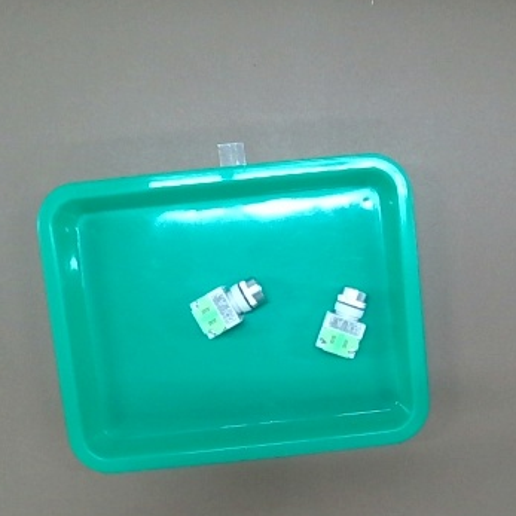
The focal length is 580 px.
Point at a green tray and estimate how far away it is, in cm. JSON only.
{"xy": [158, 394], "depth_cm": 55.2}
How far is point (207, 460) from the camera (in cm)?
52.6
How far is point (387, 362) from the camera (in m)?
0.56
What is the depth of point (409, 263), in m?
0.52
